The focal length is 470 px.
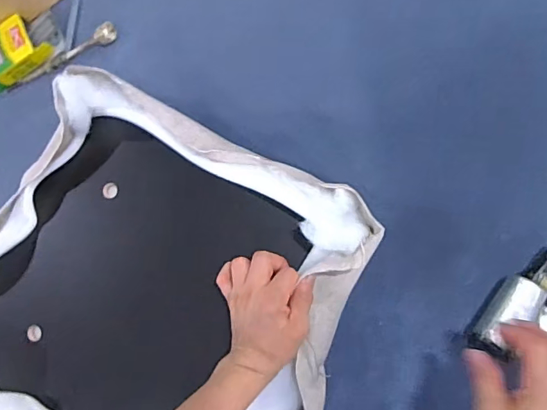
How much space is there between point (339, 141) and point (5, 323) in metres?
0.52

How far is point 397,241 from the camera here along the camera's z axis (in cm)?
60.3

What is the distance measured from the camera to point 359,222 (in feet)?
1.77

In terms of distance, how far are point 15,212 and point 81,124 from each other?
16.3cm

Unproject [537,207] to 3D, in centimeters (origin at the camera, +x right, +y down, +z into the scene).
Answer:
(30.8, 0.5, 57.1)

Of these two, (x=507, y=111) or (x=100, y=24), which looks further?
(x=100, y=24)

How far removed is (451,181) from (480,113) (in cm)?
9.0

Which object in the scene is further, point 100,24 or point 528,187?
point 100,24

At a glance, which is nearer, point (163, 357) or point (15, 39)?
point (163, 357)

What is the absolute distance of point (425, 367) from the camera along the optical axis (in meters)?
0.57

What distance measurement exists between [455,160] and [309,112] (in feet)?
0.66

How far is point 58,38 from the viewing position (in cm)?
71.2

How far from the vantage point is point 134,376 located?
579 millimetres

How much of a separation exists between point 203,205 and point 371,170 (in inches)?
8.82

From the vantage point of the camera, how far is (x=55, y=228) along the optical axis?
2.032 feet

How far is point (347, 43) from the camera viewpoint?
2.213 ft

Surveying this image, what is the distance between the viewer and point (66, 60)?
0.72m

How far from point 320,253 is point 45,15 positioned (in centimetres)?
56.1

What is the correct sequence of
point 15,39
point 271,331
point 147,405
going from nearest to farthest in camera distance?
1. point 271,331
2. point 147,405
3. point 15,39

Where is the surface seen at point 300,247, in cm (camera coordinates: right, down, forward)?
(3.1, 5.2, 56.2)

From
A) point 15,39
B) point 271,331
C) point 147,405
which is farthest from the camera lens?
point 15,39

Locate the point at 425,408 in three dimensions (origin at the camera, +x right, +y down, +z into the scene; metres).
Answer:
(0.185, 0.250, 0.567)

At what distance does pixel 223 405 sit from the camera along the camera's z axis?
1.500 ft
